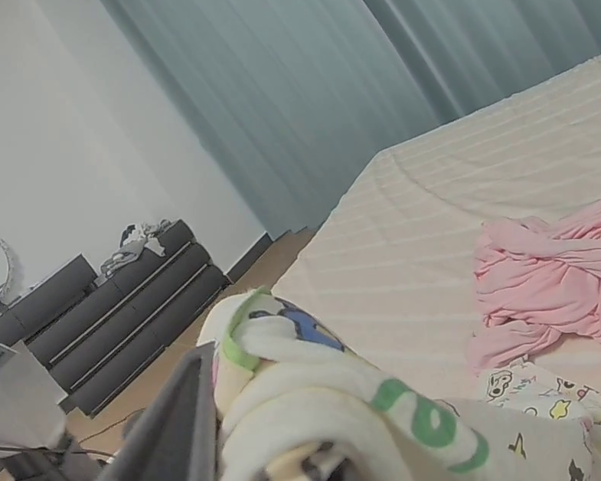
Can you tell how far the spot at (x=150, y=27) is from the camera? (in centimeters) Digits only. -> 209.6
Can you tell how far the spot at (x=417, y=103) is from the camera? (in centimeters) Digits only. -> 163.7
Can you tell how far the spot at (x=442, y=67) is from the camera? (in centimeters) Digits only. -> 146.2
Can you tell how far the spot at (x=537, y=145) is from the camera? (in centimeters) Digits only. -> 83.2
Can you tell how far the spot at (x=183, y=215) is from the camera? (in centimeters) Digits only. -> 244.1
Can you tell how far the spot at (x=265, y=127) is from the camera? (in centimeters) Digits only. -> 220.6
